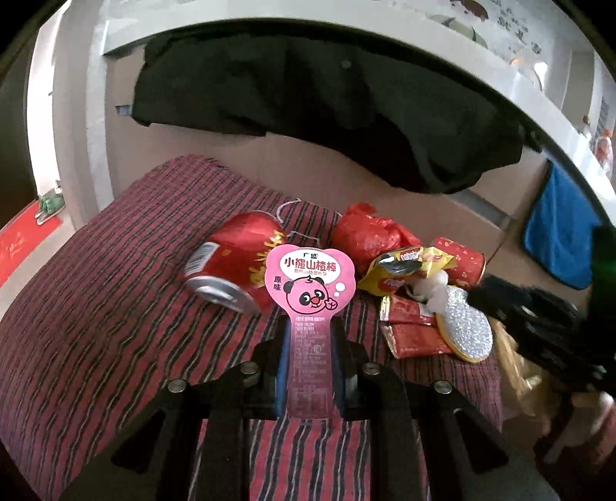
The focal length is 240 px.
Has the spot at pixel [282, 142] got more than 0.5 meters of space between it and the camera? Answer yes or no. no
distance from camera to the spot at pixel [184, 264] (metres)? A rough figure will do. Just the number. 0.23
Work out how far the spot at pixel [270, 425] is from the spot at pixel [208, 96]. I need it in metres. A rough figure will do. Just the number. 0.41
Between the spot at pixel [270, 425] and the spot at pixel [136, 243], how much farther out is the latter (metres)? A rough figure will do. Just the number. 0.09
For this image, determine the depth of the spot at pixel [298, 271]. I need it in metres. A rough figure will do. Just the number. 0.13
